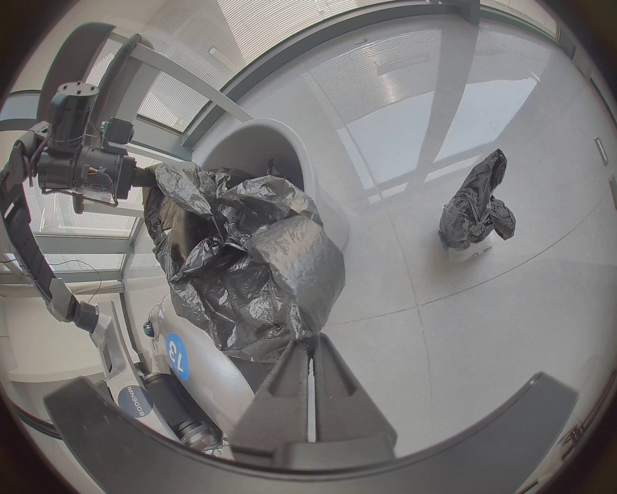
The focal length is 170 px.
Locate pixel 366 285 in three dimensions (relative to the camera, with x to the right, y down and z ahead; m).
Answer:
(0.126, 0.084, 0.339)

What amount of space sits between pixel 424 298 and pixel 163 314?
56.3 centimetres

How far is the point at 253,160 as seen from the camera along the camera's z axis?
0.234 meters

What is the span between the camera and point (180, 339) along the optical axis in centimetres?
23.8

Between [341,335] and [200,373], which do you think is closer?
[200,373]

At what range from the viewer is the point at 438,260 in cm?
27.2

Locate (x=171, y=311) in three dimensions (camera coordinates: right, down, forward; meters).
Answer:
(-0.288, 0.138, 0.275)

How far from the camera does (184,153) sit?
0.625m

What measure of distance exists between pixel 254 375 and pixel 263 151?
358 mm

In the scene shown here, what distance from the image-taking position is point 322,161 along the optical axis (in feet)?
1.229

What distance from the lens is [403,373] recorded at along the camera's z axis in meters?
0.290

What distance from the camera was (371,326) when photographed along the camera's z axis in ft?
1.084

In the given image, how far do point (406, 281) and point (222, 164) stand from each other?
0.396 m

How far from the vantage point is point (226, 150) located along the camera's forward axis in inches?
7.91

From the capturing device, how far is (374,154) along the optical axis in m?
0.321

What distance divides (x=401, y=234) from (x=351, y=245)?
109 millimetres

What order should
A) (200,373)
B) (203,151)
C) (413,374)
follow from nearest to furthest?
1. (200,373)
2. (413,374)
3. (203,151)

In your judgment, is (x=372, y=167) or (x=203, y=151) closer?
(x=372, y=167)

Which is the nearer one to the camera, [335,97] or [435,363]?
[435,363]

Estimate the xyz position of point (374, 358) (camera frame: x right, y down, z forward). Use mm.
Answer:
(155, 260, 323)

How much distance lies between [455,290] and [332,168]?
37.6 cm

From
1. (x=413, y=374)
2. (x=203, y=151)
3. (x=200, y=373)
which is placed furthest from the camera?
(x=203, y=151)

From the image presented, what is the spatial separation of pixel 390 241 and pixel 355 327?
20.7 cm
